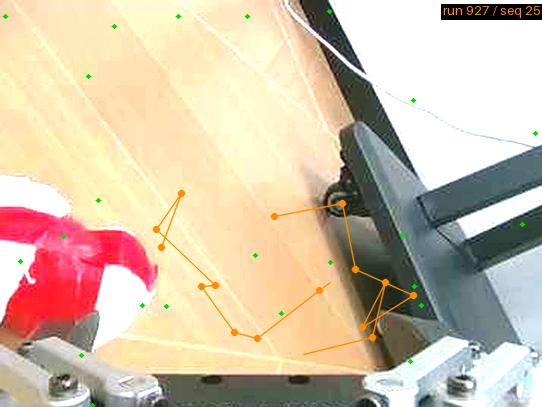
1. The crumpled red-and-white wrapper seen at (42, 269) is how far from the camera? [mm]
224 mm
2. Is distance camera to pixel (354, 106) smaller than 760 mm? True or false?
False
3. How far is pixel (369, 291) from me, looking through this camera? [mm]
715 mm
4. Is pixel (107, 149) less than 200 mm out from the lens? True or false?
False
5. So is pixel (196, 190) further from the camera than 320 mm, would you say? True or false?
True
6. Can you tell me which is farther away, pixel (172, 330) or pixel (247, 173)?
Pixel (247, 173)
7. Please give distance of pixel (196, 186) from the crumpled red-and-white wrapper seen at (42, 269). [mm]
245 mm
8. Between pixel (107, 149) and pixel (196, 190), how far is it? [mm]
98 mm
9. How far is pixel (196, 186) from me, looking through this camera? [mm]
464 mm
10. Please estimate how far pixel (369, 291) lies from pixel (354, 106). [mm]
554 mm
